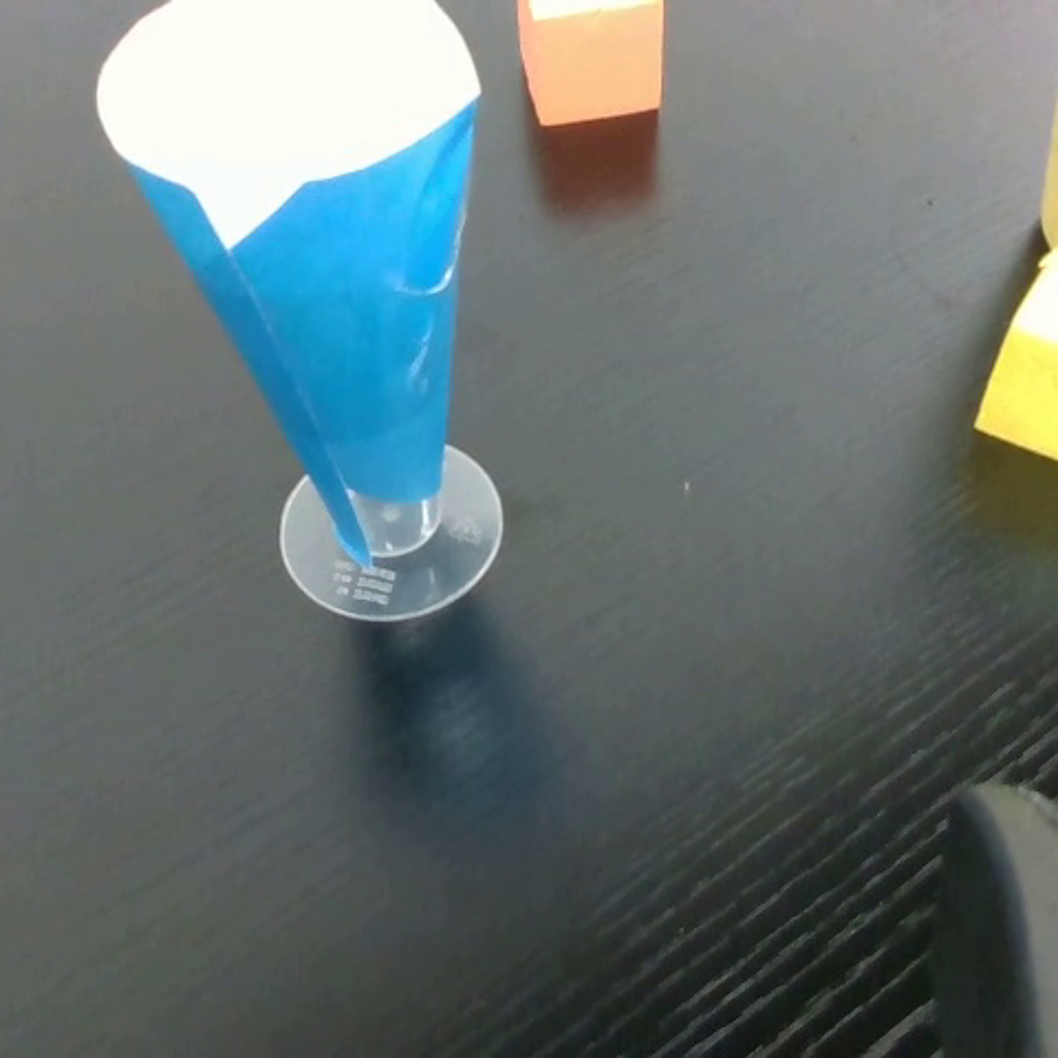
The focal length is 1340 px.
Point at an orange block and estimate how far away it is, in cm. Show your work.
Location: (589, 54)
Opposite edges: (525, 62), (662, 62)
Size in pixels = 662 - 525 = 137 px
Physical size ≈ 3.9 cm
Distance = focal length · physical size / size in pixels = 1340 · 3.9 / 137 = 38.1 cm
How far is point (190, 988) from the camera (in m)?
0.256
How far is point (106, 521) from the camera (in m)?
0.323
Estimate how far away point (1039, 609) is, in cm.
29.7
